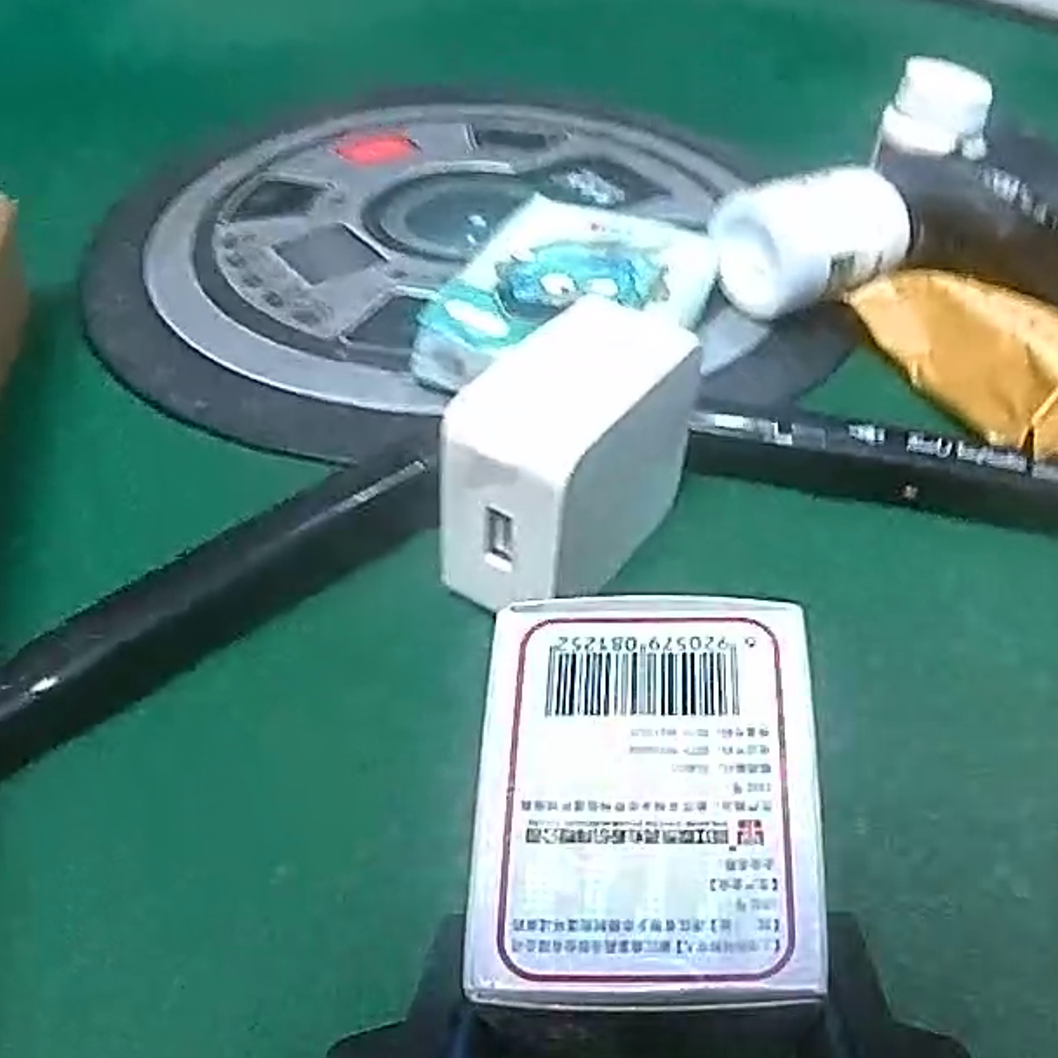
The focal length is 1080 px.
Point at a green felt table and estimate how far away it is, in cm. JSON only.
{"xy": [982, 823], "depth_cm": 17.5}
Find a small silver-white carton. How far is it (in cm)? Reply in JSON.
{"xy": [648, 797], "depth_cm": 10.3}
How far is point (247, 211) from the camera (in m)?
0.28
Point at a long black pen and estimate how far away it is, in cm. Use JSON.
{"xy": [930, 470], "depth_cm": 21.8}
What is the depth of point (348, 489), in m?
0.19
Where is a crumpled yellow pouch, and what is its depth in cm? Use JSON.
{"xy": [1017, 362], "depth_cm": 22.7}
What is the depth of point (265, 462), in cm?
21.0
